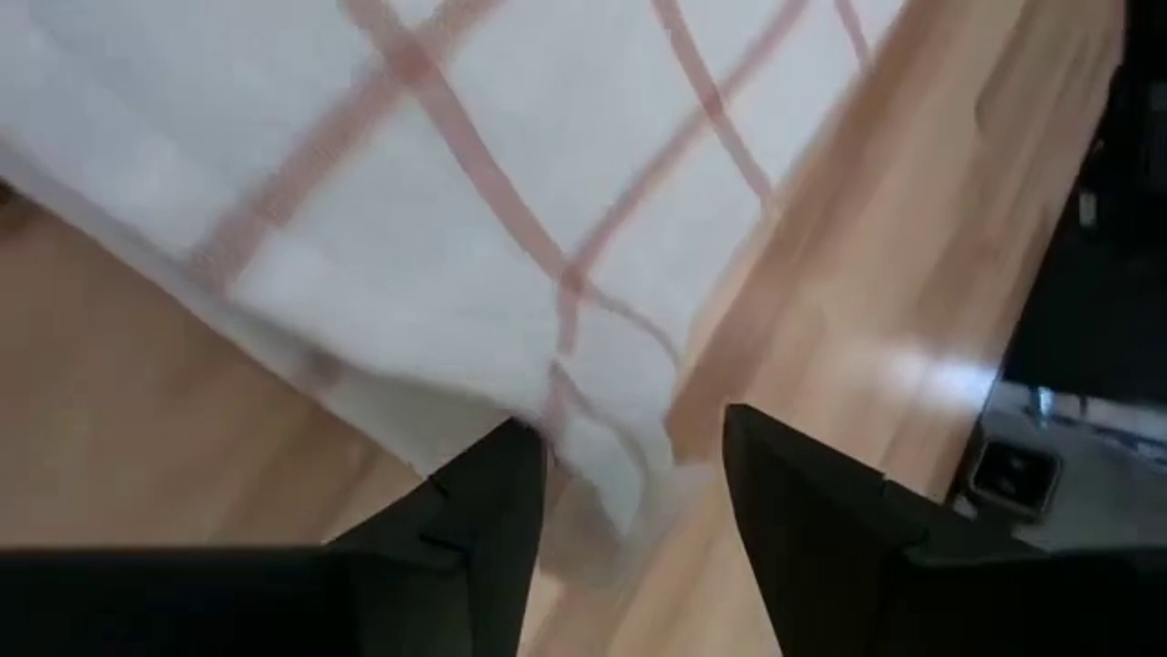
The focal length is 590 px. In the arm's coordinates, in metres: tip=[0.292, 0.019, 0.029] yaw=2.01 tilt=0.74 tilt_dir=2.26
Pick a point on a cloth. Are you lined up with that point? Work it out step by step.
Cloth: pixel (553, 161)
Going straight down, the gripper lands at: (515, 391)
Offset right in the picture ≈ 0.009 m
Offset up in the picture ≈ 0.053 m
Picture right, in the arm's axes = (cos(yaw), sin(yaw)) = (cos(2.01), sin(2.01)) = (-0.425, 0.905)
Picture up, in the arm's axes = (-sin(yaw), cos(yaw)) = (-0.905, -0.425)
Move = offset right × picture right + offset up × picture up = 0.009 × (-0.425, 0.905) + 0.053 × (-0.905, -0.425) = (-0.052, -0.014) m
Goal = tip + move = (0.292, 0.019) + (-0.052, -0.014) = (0.240, 0.005) m
Distance to move = √((-0.052)² + (-0.014)²) = 0.054 m
Lined up (within 0.02 m)? 0.054 ≥ 0.02, so no
